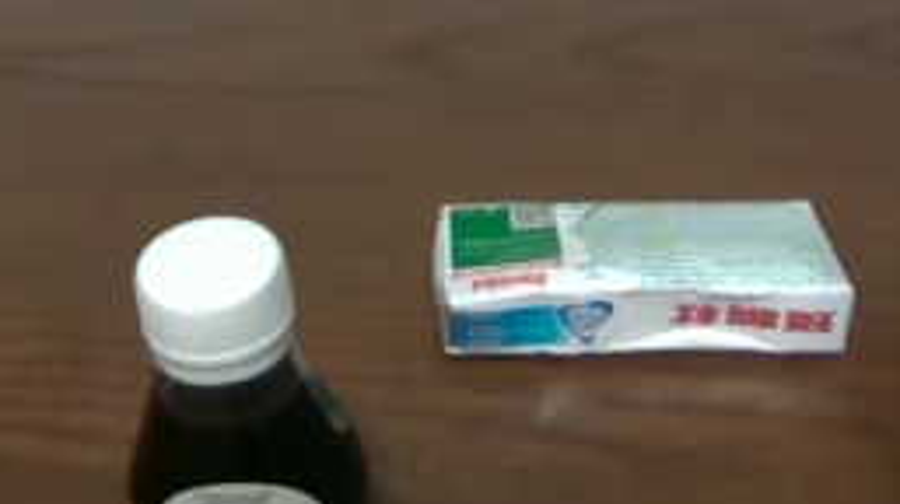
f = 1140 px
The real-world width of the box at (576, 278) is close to 46 mm.
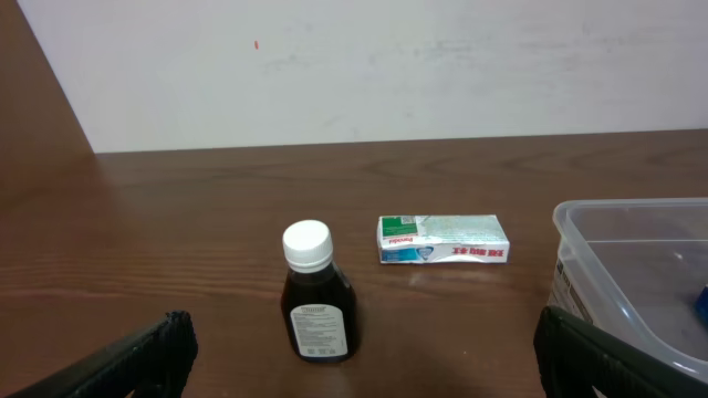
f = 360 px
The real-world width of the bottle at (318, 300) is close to 47 mm.
